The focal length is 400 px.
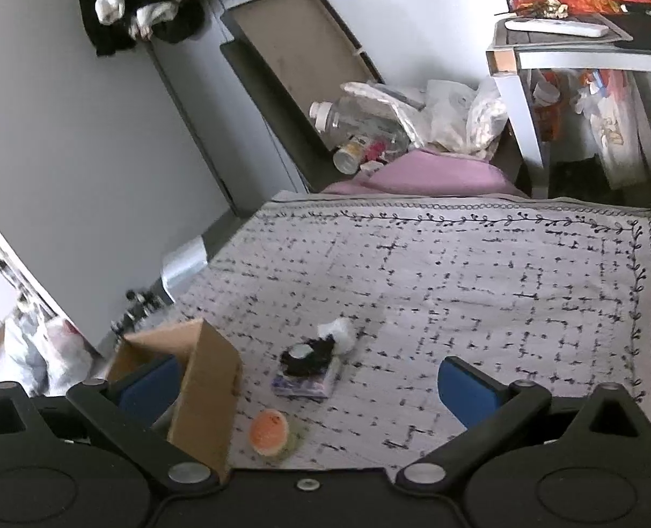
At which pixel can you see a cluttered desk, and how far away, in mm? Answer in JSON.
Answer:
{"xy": [591, 42], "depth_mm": 361}

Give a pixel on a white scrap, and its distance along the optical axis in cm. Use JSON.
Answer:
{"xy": [340, 329], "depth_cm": 45.3}

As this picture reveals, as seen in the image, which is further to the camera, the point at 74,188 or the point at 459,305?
the point at 74,188

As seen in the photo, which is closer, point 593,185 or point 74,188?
point 593,185

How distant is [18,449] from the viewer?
1.95 inches

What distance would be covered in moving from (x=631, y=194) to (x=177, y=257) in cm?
149.4

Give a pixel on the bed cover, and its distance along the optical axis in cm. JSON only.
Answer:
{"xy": [484, 283], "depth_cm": 44.8}

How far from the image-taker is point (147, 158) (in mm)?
1467

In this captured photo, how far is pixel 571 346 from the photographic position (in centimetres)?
34.1

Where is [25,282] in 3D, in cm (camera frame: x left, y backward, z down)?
(123.6, -131.7, 8.1)

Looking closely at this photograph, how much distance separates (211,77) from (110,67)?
0.413 m

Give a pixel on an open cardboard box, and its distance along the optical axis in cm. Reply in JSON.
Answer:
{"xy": [211, 391], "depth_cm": 41.8}

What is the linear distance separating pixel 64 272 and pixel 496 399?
151.8 cm

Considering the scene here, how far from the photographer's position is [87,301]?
1.326 m

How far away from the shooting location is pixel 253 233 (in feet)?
2.415

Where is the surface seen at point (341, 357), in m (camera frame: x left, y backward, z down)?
(-0.019, -0.462, 0.109)

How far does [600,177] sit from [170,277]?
1.403 metres

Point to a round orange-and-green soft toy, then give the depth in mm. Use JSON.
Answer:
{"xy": [269, 431], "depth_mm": 380}

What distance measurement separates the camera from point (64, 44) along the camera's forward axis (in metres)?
1.056

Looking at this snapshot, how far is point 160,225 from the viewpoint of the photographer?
155.3 centimetres

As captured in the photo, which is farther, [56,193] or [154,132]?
[154,132]

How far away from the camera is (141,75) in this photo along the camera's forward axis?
1364mm
